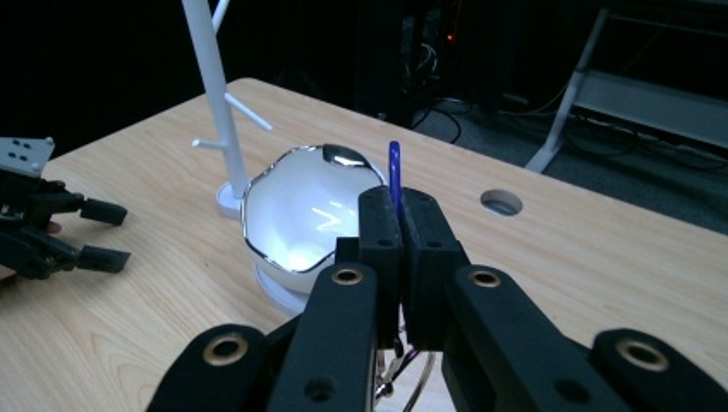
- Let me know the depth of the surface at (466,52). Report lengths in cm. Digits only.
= 186.6
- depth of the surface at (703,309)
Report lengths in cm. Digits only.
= 33.7
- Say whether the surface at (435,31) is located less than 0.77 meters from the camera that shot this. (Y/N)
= N
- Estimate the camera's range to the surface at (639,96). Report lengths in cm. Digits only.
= 137.2
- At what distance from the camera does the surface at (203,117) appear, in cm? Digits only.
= 60.8
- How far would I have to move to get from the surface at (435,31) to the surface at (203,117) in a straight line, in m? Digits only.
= 1.582
